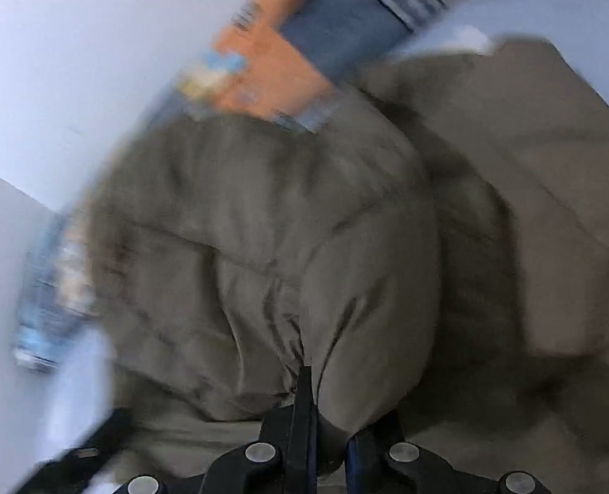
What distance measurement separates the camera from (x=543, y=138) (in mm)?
153

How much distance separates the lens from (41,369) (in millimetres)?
834

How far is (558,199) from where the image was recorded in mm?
140

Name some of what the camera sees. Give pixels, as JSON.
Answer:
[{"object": "jacket", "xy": [267, 237]}]

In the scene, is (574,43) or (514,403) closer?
(514,403)

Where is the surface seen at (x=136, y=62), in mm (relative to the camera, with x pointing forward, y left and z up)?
(851, 446, 496)

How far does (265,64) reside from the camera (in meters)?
0.46

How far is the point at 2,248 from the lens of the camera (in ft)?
3.05

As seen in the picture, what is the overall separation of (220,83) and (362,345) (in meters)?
0.53

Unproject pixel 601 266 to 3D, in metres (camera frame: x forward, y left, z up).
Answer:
(0.116, -0.117, -0.005)

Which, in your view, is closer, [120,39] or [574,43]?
[574,43]

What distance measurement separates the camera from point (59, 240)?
0.84m

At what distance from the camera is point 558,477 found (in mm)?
94

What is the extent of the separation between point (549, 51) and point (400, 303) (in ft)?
0.61

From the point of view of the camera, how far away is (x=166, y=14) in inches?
30.27

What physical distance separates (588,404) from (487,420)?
0.04 m

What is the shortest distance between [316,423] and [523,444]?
3.47 inches

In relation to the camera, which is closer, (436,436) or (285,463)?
(285,463)
